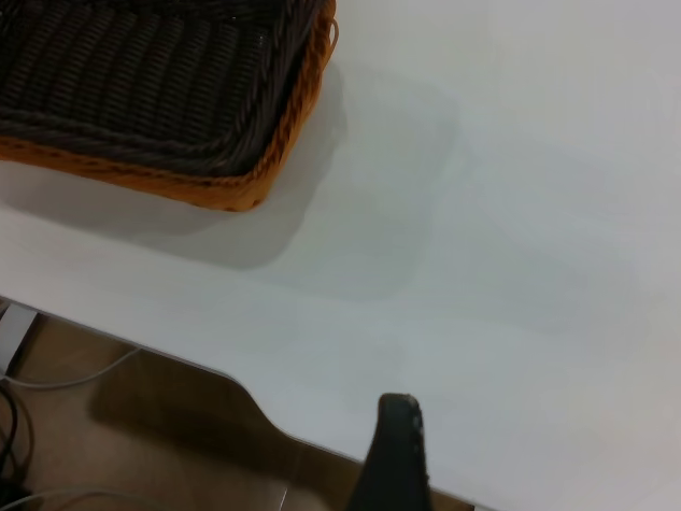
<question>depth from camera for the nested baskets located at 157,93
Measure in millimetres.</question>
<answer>~532 mm</answer>
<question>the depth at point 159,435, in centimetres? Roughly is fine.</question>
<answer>~131 cm</answer>
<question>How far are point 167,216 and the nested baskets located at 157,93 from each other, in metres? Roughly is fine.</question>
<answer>~0.10 m</answer>
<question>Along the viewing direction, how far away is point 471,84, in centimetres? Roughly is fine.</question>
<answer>~59 cm</answer>
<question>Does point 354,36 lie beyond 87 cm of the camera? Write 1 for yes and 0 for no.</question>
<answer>0</answer>
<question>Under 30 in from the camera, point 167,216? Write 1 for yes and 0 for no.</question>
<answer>1</answer>
